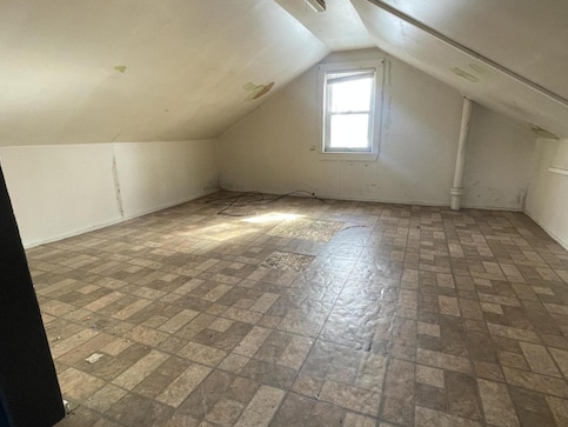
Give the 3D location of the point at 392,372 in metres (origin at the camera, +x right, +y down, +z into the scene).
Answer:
(0.54, 0.79, 1.47)

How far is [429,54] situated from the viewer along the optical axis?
287cm

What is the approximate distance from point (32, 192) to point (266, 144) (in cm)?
338

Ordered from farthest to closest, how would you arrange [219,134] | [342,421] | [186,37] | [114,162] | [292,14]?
[219,134] > [114,162] > [292,14] > [186,37] > [342,421]

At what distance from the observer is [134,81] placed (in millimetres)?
2941

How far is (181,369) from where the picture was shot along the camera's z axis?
1549 millimetres

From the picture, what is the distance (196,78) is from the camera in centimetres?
344

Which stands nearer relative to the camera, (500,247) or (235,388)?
(235,388)

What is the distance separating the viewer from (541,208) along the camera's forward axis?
3.66 meters

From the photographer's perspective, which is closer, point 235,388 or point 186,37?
point 235,388

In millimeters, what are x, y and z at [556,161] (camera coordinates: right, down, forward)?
(3161, -601, 3338)

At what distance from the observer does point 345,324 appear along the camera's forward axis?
1871 millimetres

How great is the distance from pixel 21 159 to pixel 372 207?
4.27m

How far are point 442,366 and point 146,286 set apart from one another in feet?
6.88

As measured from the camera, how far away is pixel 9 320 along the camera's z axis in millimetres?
1127

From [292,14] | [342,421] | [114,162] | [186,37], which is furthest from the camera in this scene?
[114,162]

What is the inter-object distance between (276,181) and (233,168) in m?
0.94

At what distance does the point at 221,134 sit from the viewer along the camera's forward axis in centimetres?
587

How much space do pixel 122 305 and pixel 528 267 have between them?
3.30 meters

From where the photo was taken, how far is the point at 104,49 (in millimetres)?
2361

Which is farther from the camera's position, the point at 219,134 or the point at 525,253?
the point at 219,134

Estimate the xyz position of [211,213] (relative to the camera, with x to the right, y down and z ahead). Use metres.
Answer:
(-1.07, 0.00, 4.59)

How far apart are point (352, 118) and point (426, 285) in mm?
3416
